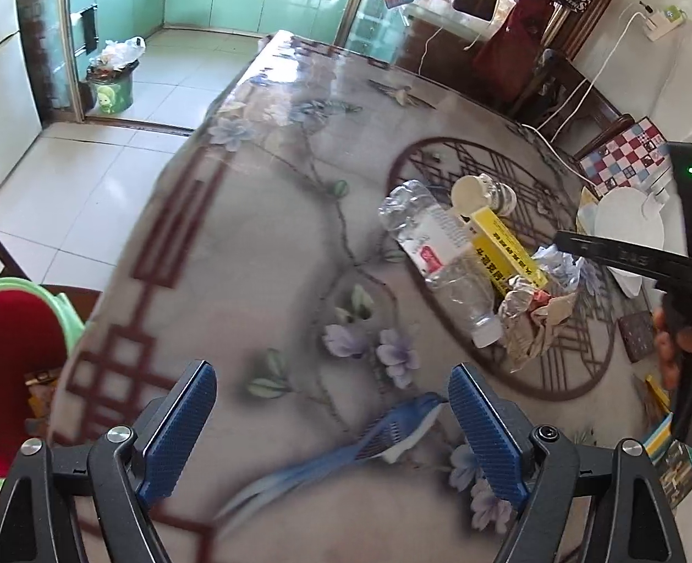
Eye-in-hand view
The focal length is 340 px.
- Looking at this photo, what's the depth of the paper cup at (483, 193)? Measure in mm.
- 373 mm
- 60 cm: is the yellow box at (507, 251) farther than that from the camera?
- No
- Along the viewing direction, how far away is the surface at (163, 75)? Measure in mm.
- 1523 mm
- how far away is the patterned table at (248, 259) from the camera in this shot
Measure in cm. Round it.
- 28 cm
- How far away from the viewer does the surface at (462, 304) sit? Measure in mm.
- 321 mm
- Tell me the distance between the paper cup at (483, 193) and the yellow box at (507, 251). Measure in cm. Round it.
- 9 cm
